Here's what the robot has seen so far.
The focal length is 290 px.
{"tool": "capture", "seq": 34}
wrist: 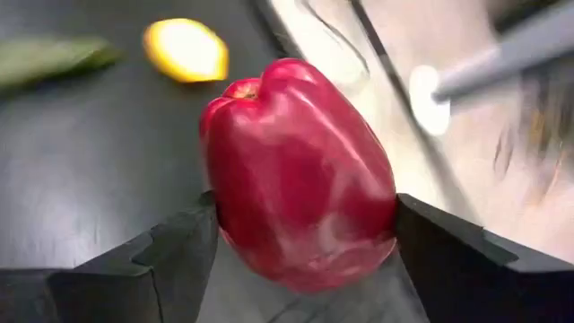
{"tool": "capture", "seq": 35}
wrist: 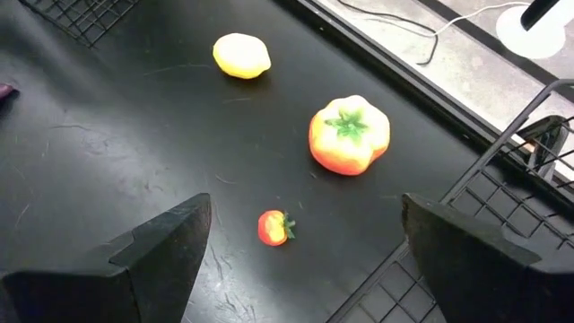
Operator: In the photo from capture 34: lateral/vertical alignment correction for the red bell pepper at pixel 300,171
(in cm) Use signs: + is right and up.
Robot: (-0.6, +2.0)
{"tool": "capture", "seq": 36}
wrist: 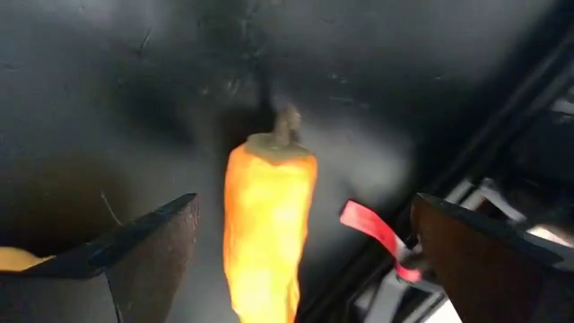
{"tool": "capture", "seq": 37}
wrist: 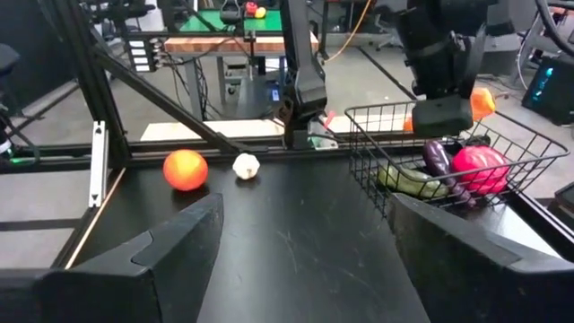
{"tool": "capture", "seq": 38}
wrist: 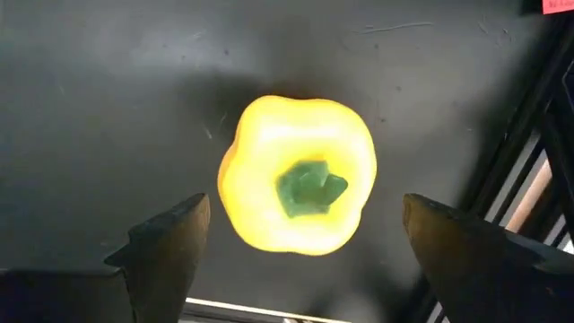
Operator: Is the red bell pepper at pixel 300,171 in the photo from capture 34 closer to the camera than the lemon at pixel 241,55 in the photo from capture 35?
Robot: Yes
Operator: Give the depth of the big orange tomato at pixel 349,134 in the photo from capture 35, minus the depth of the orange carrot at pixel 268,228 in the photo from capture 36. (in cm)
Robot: 15.9
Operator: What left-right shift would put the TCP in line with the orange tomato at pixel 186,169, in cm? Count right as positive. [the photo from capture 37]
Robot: -18.1
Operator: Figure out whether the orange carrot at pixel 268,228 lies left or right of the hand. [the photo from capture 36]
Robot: left
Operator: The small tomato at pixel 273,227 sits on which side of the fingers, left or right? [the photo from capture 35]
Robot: left
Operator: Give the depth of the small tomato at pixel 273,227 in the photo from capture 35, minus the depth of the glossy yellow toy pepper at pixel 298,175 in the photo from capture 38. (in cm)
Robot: 15.4
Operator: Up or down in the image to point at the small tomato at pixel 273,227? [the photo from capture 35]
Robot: down
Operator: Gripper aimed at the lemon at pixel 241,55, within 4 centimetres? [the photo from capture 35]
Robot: No
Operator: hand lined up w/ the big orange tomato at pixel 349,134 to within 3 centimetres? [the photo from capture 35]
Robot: No
